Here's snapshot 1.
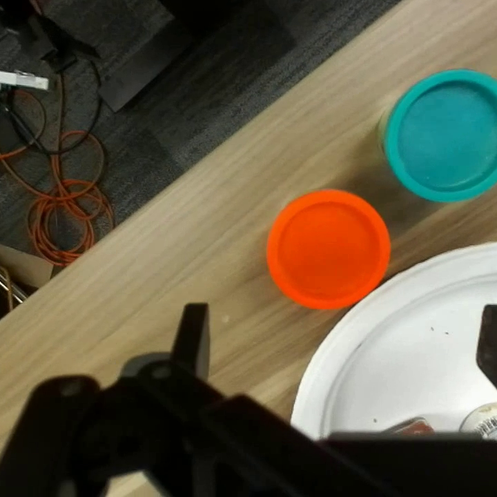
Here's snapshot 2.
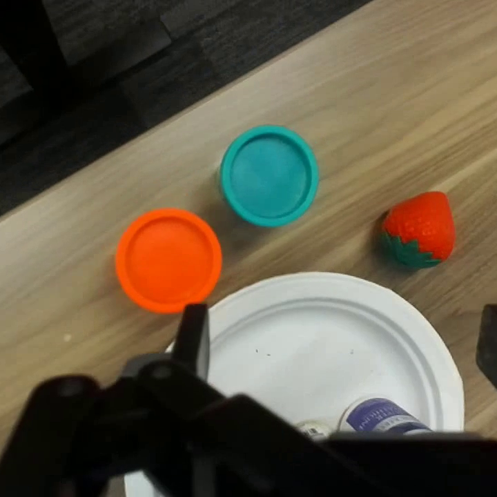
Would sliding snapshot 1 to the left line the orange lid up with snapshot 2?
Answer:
yes
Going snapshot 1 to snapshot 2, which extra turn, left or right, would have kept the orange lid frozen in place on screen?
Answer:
left
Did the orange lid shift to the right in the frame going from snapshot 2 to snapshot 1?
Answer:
yes
